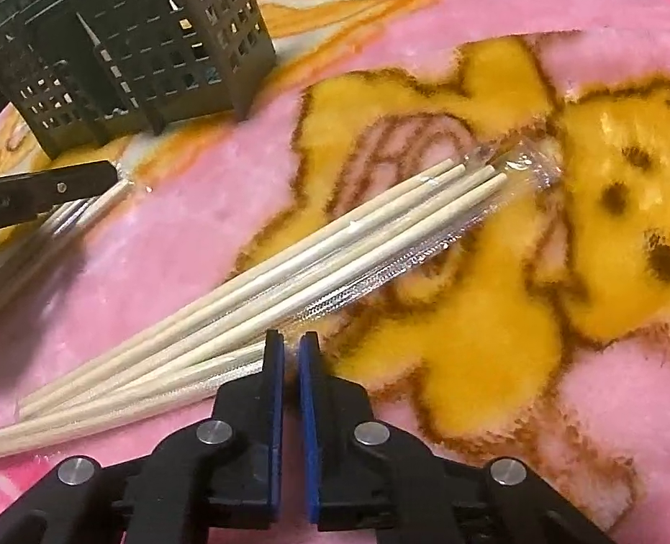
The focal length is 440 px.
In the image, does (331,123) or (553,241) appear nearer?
(553,241)

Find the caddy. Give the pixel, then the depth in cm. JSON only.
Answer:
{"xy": [151, 37], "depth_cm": 18.1}

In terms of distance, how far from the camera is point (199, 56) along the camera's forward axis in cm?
19.2

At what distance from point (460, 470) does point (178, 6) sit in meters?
0.206

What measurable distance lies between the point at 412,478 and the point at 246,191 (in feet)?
0.452

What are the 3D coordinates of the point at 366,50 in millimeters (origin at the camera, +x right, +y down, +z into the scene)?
(19, -120, 219)

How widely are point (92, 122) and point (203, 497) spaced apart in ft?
0.820

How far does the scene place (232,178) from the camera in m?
0.187

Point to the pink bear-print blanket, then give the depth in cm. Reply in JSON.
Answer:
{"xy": [655, 210], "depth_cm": 11.9}

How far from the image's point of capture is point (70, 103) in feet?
0.738

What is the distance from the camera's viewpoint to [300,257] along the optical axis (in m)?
0.144

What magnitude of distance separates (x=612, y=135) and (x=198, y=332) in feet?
0.558

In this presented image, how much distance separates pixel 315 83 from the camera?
0.211m

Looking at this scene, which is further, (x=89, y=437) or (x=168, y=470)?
(x=89, y=437)

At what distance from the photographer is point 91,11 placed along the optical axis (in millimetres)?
167

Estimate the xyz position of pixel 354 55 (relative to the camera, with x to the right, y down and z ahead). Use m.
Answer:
(0.012, -0.116, 0.218)

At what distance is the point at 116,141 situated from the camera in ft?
0.796

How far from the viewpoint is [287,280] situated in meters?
0.142

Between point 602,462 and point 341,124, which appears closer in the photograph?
point 602,462
